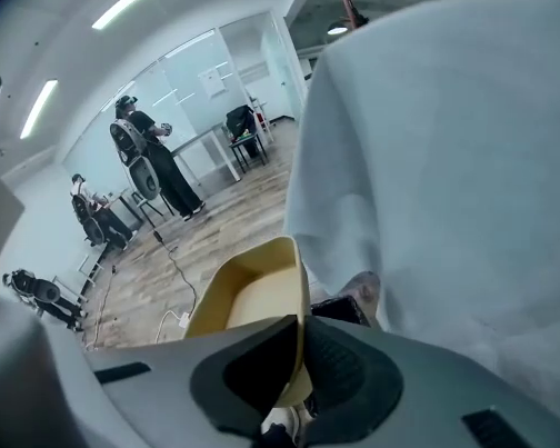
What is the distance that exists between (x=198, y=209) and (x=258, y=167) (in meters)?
0.979

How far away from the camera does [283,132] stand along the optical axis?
3476mm

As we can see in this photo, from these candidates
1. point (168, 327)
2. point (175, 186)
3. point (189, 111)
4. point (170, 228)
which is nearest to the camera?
point (168, 327)

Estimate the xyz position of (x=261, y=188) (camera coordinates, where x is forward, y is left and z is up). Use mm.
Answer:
(1766, 196, 375)

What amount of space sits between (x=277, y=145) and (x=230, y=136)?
97.4 cm

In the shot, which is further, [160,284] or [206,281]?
[160,284]

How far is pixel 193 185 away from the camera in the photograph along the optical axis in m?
3.035

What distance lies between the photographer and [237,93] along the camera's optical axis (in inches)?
98.97

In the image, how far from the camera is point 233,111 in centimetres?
214.6

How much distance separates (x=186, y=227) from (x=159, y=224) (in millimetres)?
1031

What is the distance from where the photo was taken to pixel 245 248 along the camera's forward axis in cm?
118.0

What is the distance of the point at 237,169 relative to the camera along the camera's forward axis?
2.621 metres

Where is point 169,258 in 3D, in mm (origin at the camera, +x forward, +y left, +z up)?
(1559, 1129, -335)

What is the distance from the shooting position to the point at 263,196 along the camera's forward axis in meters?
1.612

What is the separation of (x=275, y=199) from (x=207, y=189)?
5.171 feet

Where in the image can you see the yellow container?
(242, 291)

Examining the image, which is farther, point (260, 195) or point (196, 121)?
point (196, 121)

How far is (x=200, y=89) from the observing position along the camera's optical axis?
2345mm
